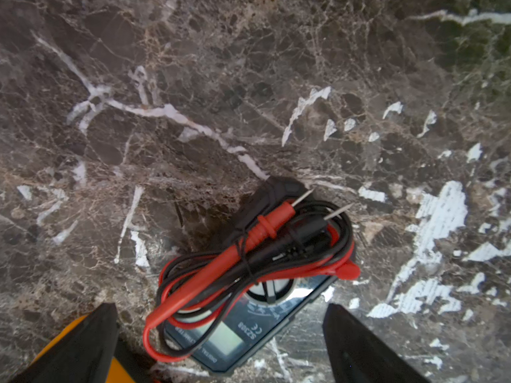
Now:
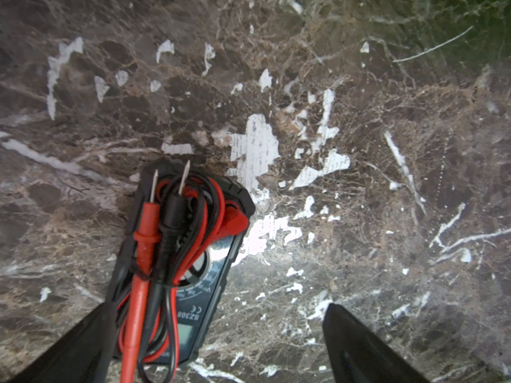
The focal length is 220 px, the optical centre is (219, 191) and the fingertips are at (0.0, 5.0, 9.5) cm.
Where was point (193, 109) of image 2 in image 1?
[399, 164]
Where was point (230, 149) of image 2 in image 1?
[419, 207]
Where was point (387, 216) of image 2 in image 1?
out of view
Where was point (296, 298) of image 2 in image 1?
[431, 372]
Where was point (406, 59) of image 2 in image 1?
out of view
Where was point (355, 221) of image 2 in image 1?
out of view
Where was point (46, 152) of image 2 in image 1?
[267, 171]
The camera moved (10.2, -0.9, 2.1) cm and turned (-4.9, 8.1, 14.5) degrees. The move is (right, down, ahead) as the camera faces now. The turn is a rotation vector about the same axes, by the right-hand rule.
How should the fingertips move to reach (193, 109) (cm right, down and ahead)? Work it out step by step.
In image 1: (399, 164)
Lens distortion: small
Corrected for the turn = (399, 164) rotated by (4.9, -8.1, -14.5) degrees = (342, 111)
Disparity in x = 342 − 193 = 149 px
Pixels from centre = 342 − 219 = 123 px
Depth = (focal length × move right − pixels from centre × move ahead) ÷ disparity = (220 × 10.2 − 123 × 2.1) ÷ 149 = (2244 − 258.3) ÷ 149 = 1985.7 ÷ 149 = 13.3 cm
Right of the camera ≈ -1.6 cm
Down from the camera ≈ -4.6 cm
Offset = (right, down, depth) − fingertips = (-1.6, -4.6, 13.3) − (0.0, 5.0, 9.5) = (-1.6, -9.6, 3.8) cm
Would closing now pinch that exact spot? no
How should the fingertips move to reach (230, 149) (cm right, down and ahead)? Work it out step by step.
In image 1: (419, 207)
Lens distortion: small
Corrected for the turn = (419, 207) rotated by (4.9, -8.1, -14.5) degrees = (365, 146)
Disparity in x = 365 − 230 = 135 px
Pixels from centre = 365 − 219 = 146 px
Depth = (focal length × move right − pixels from centre × move ahead) ÷ disparity = (220 × 10.2 − 146 × 2.1) ÷ 135 = (2244 − 306.6) ÷ 135 = 1937.4 ÷ 135 = 14.4 cm
Right of the camera ≈ 0.7 cm
Down from the camera ≈ -2.5 cm
Offset = (right, down, depth) − fingertips = (0.7, -2.5, 14.4) − (0.0, 5.0, 9.5) = (0.7, -7.5, 4.9) cm
Would closing now pinch that exact spot? no
